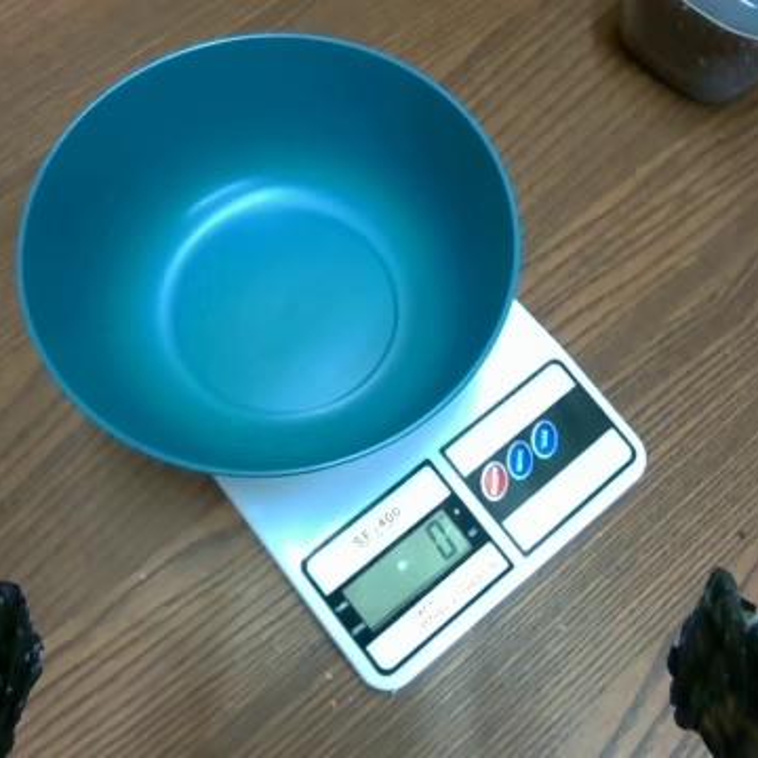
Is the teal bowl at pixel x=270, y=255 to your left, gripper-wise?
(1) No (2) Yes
(2)
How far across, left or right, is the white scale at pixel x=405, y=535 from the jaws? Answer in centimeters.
1.5 cm to the right.
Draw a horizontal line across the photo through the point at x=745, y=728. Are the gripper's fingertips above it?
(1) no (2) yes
(2)
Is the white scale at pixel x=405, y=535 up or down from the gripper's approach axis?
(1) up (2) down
(2)
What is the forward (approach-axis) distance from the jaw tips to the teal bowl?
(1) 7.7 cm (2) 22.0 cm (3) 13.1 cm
(2)
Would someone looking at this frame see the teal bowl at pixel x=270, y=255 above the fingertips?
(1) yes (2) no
(1)
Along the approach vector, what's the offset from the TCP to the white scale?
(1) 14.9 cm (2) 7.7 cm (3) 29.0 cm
(1)
